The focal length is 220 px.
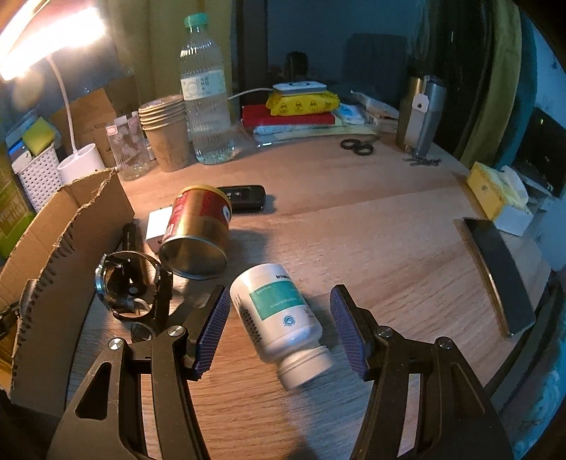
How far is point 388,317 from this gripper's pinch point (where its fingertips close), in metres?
0.092

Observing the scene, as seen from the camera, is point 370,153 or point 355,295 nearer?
point 355,295

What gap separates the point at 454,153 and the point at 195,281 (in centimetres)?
110.2

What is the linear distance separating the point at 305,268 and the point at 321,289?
2.4cm

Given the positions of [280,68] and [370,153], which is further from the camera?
[280,68]

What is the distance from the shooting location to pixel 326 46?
1.415 ft

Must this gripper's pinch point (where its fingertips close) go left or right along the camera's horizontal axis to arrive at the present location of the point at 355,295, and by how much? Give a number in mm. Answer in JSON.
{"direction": "right", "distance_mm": 60}

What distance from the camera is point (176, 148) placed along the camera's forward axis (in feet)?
0.932

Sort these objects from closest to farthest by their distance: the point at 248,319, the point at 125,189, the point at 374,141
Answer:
the point at 248,319 < the point at 125,189 < the point at 374,141

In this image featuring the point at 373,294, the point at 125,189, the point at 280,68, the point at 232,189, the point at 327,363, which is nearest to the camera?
the point at 327,363

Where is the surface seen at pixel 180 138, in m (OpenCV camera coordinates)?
(-0.148, -0.136, 0.280)

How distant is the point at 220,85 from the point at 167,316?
0.276 m

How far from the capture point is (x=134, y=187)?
0.283m

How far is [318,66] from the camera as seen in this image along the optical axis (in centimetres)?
46.5

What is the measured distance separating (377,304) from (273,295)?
3.62 inches

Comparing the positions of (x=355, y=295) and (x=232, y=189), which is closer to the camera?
(x=355, y=295)

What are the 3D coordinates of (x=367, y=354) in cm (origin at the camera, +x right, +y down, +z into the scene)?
(3.0, 4.3, 6.3)

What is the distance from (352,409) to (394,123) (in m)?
0.509

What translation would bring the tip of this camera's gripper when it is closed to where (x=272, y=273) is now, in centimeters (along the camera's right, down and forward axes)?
(-0.5, -1.0, 0.4)

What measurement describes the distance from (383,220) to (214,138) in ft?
0.828

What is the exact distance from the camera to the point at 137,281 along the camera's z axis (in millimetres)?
154

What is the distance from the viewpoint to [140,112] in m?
0.228

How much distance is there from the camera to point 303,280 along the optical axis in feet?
0.574

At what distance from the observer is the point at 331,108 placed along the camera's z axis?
37.1cm

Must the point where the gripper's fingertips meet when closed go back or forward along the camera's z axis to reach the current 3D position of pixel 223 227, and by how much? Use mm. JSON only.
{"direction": "forward", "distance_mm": 38}

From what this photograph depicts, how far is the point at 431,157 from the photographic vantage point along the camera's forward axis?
34.3 centimetres

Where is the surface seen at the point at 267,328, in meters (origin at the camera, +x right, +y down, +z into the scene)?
(-0.007, 0.052, 0.108)
